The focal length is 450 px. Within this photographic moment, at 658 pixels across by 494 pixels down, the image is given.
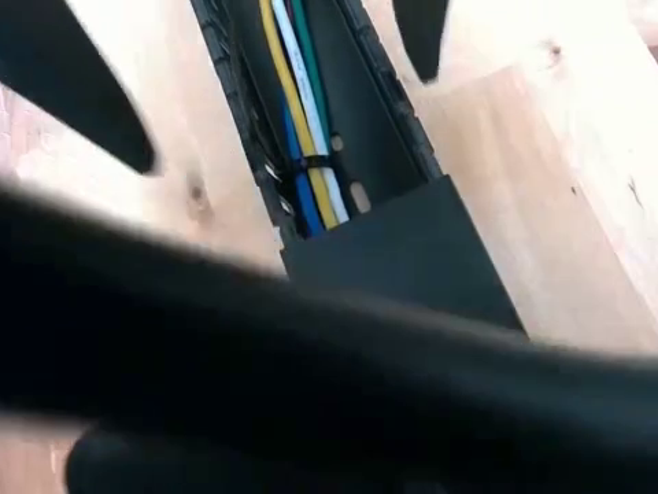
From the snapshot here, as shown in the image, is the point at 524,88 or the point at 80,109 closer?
the point at 80,109

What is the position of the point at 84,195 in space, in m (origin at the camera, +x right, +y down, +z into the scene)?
(-0.096, -0.020, 0.182)

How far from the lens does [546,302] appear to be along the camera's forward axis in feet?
0.441

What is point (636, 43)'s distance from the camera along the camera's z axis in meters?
0.139

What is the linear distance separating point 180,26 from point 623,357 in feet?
0.656

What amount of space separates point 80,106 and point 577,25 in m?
0.153

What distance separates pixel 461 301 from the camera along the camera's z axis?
107 mm

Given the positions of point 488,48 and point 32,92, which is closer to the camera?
point 32,92

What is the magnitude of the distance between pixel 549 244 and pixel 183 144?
0.137 metres

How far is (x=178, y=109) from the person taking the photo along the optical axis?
0.178 meters

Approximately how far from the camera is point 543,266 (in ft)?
0.446

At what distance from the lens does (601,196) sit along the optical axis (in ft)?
0.443

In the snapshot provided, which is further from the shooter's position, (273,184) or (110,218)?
(110,218)

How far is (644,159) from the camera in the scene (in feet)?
0.437

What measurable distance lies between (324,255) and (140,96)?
4.65 inches

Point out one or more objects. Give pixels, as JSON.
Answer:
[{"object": "thin black tie", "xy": [317, 163]}]

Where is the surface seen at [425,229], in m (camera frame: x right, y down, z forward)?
(0.025, -0.004, 0.111)

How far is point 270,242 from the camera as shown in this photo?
160mm
